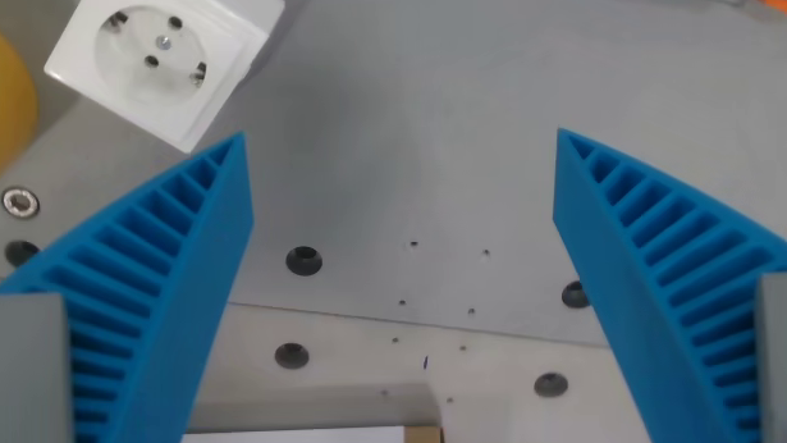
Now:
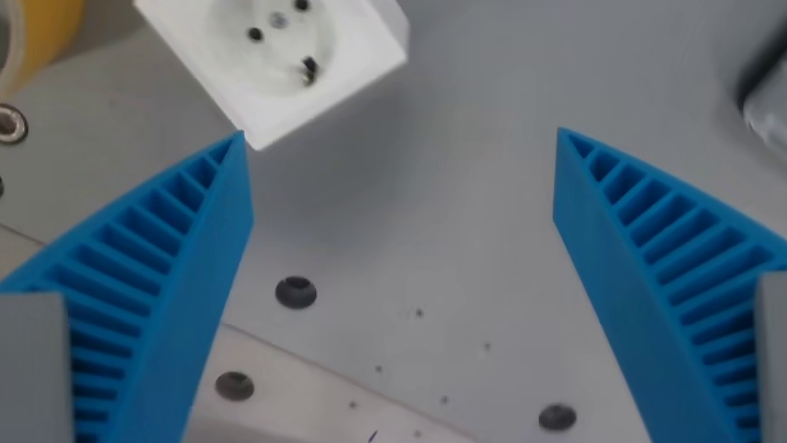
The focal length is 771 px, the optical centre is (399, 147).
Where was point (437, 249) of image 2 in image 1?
[401, 183]
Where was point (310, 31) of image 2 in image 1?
[190, 41]
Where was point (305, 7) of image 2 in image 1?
[180, 24]
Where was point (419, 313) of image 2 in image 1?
[413, 243]
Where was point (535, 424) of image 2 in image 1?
[559, 304]
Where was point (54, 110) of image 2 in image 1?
[51, 179]
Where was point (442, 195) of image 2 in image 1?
[383, 136]
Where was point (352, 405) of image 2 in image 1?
[395, 340]
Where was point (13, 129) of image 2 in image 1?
[29, 205]
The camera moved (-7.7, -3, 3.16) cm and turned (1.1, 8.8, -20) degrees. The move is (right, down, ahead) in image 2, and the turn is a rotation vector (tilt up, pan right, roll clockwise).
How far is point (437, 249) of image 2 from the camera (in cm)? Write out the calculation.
Match in image 1: (401, 183)
Lens distortion: small
Corrected for the turn = (401, 183) rotated by (-1.1, -8.8, 20) degrees = (269, 176)
Disparity in x = 269 − 437 = -168 px
Pixels from centre = 269 − 399 = -130 px
Depth = (focal length × move right − pixels from centre × move ahead) ÷ disparity = (771 × (-7.7) − (-130) × 3.16) ÷ (-168) = (-5936.7 − (-410.8)) ÷ (-168) = -5525.9 ÷ (-168) = 32.9 cm
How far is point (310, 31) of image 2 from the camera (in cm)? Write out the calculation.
Match in image 1: (190, 41)
Lens distortion: small
Corrected for the turn = (190, 41) rotated by (-1.1, -8.8, 20) degrees = (110, -38)
Disparity in x = 110 − 310 = -200 px
Pixels from centre = 110 − 399 = -289 px
Depth = (focal length × move right − pixels from centre × move ahead) ÷ disparity = (771 × (-7.7) − (-289) × 3.16) ÷ (-200) = (-5936.7 − (-913.24)) ÷ (-200) = -5023.46 ÷ (-200) = 25.1 cm
